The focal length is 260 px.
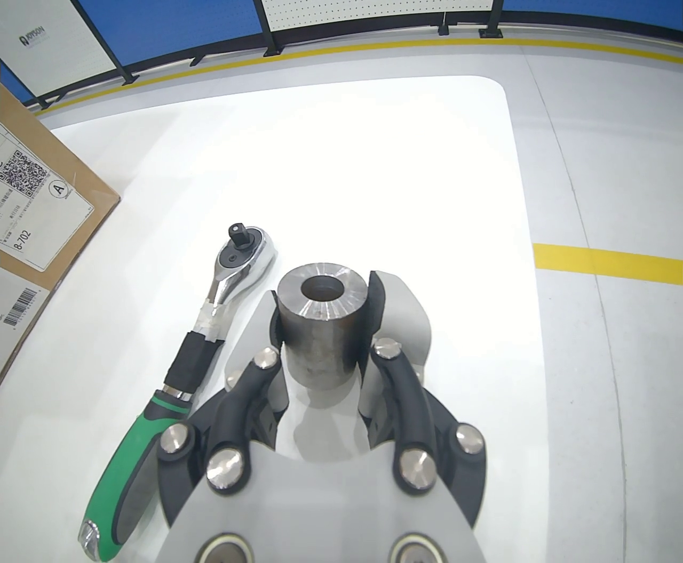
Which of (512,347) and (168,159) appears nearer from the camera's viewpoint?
(512,347)

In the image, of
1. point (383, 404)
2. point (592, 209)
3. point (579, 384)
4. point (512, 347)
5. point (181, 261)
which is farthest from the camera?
point (592, 209)

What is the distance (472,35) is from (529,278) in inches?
86.22

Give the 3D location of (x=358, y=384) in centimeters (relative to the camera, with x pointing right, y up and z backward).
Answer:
(1.3, -5.7, -14.2)

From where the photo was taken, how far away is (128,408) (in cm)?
16.1

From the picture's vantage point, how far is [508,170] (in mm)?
183

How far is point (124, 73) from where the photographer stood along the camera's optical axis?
205.8cm

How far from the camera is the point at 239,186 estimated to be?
0.23m

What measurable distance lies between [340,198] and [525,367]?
0.16 metres

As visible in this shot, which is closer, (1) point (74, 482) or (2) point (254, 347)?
(2) point (254, 347)

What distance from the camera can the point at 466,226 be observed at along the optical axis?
0.559 feet

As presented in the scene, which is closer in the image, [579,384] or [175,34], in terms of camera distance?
[579,384]

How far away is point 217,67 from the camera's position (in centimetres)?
187.9

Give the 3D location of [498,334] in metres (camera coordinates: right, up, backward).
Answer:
(0.089, -0.030, -0.139)

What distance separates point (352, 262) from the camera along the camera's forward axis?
17.4 cm

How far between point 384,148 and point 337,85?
117 mm

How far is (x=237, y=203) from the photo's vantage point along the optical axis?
0.720 feet

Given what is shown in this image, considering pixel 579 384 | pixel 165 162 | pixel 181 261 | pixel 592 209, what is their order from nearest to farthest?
pixel 181 261 < pixel 165 162 < pixel 579 384 < pixel 592 209

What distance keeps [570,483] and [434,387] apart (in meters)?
0.75

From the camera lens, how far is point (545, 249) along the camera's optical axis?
800mm

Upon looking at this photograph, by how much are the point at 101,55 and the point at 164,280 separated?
317.3cm

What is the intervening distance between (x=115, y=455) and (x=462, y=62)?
2.02 meters

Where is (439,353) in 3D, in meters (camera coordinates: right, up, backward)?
(0.057, -0.040, -0.140)
